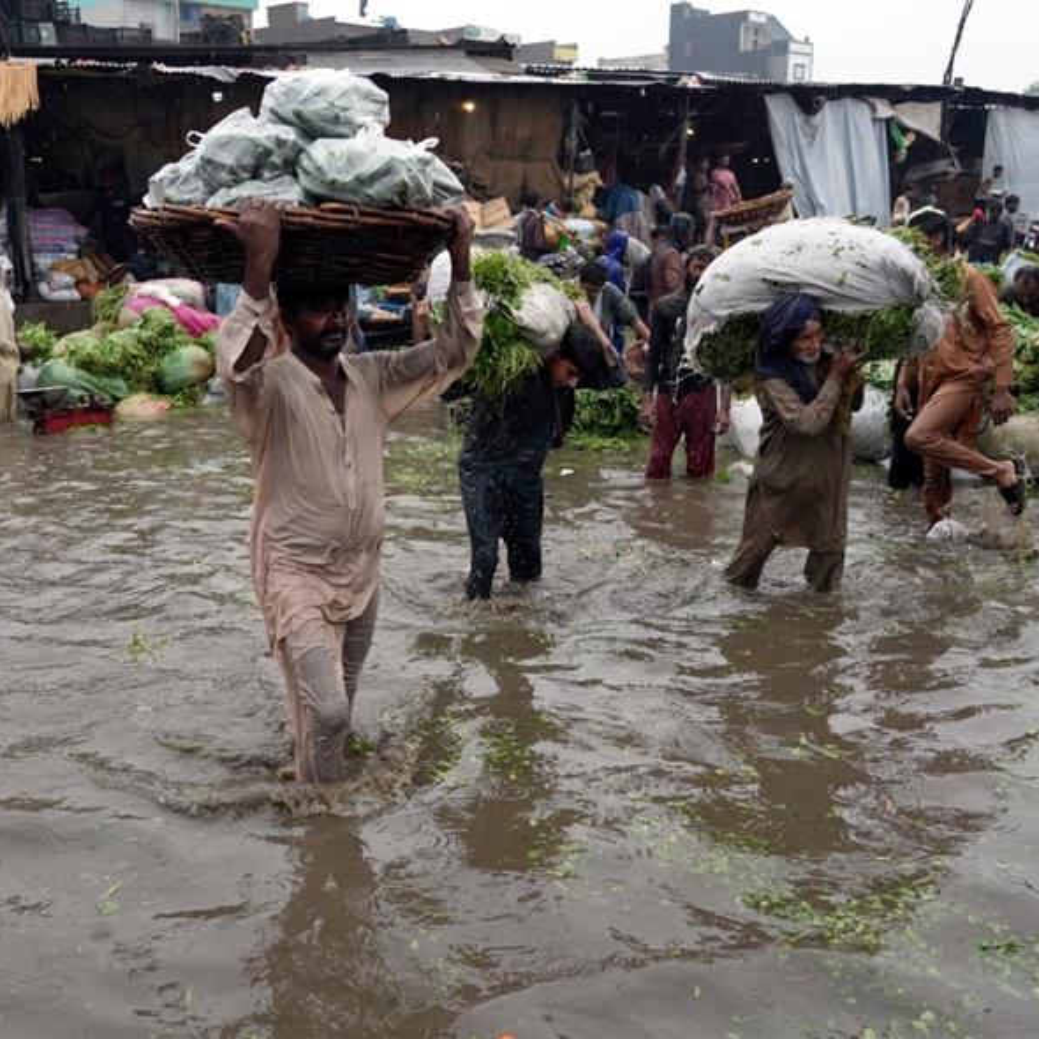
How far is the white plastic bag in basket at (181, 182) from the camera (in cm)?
342.6
